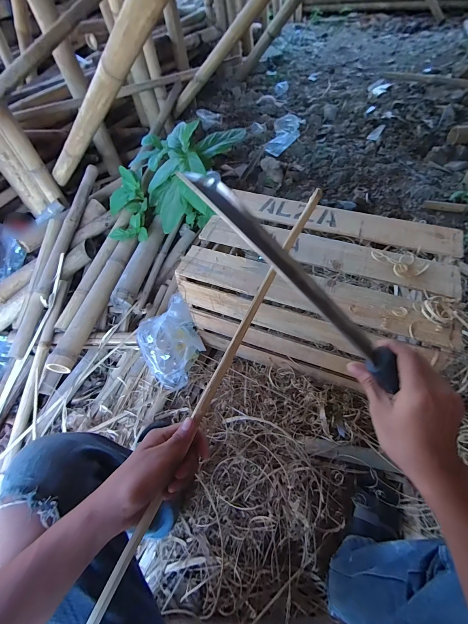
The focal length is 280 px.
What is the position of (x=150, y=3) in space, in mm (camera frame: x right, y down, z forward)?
(-166, -614, 550)

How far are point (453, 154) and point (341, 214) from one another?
3.935 ft

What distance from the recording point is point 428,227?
2.180 feet

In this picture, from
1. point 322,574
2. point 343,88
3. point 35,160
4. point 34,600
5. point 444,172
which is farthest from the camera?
point 343,88

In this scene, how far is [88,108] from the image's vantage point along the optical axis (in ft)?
2.665

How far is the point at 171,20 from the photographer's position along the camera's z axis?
1.572 m

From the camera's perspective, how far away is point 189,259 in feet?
2.194

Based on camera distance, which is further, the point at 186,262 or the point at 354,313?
the point at 186,262

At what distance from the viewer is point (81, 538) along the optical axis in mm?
267

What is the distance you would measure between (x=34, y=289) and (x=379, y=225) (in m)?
1.109

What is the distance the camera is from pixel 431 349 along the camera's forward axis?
50.6 cm

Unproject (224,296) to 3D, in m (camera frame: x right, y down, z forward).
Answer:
(-0.023, -0.035, 0.645)

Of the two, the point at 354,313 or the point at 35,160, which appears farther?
the point at 35,160

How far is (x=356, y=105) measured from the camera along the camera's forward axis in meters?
1.799

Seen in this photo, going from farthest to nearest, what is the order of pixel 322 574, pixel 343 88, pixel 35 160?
pixel 343 88 > pixel 35 160 > pixel 322 574

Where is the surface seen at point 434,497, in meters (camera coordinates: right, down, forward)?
(0.184, 0.170, 0.253)

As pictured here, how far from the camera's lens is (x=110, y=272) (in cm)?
102.1

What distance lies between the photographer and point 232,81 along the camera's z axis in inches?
83.83

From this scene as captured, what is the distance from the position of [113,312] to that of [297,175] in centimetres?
112.1

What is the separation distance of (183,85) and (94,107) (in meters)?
1.020

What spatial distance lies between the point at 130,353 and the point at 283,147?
1406 mm

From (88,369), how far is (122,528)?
2.221 ft

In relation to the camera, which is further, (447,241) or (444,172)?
(444,172)
